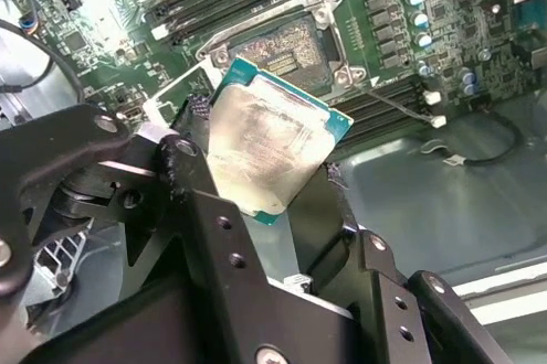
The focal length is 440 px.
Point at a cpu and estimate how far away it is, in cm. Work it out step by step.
Position in the image: (269, 145)
Edge pixels: (209, 114), (312, 173)
Apparent size = √((312 - 209)² + (173 - 114)²) = 119 px
True size ≈ 4.1 cm
Depth = focal length · true size / apparent size = 440 · 4.1 / 119 = 15.2 cm
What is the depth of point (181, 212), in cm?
9.0
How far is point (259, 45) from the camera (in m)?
0.292
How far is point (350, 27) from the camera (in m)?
0.286
